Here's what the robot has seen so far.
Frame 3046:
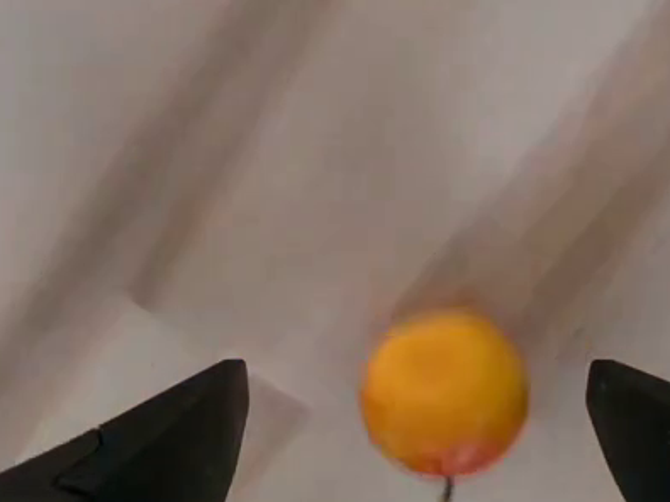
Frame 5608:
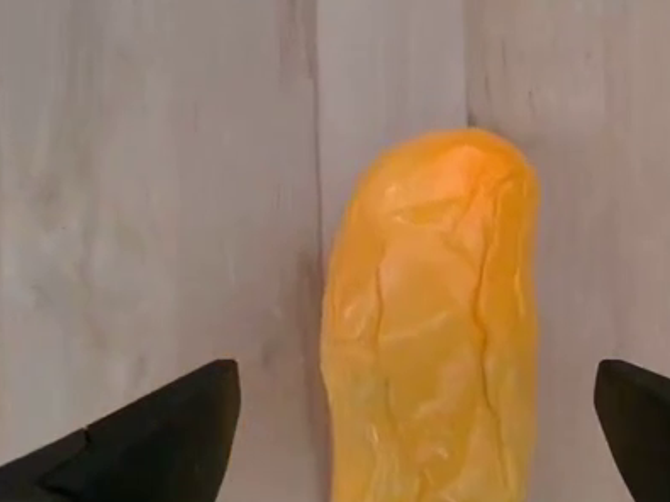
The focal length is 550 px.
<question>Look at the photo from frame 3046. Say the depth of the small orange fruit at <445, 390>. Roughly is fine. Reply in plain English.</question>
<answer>Estimated at 9 centimetres.</answer>
